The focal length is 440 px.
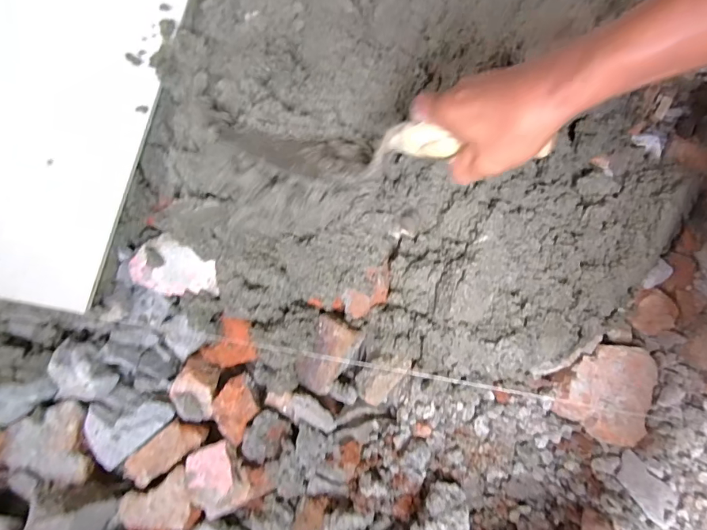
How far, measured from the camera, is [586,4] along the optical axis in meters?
0.456

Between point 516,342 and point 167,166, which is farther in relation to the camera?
point 167,166

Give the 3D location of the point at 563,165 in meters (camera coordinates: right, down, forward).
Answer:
(0.213, -0.101, 0.443)

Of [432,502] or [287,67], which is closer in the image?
[432,502]

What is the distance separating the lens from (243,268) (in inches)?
16.22

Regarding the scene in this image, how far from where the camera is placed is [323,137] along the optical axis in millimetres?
446

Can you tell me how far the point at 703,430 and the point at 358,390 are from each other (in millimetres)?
340

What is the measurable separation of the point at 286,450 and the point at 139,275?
0.229m

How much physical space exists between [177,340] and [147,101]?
250mm

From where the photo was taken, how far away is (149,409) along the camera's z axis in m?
0.429

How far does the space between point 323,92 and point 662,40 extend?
29.7cm

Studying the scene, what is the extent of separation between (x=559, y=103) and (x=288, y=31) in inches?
13.05

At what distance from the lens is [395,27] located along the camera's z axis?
47.0 cm

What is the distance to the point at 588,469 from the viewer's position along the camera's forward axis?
0.418m

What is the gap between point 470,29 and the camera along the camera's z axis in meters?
0.472

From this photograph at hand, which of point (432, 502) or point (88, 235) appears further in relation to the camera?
point (88, 235)

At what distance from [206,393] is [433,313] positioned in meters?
0.238

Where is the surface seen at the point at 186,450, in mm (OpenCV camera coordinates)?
(-160, 178, 419)

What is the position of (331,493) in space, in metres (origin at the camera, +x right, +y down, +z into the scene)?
(-0.020, 0.216, 0.413)

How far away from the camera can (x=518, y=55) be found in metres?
0.427

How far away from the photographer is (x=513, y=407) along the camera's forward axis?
42.4cm
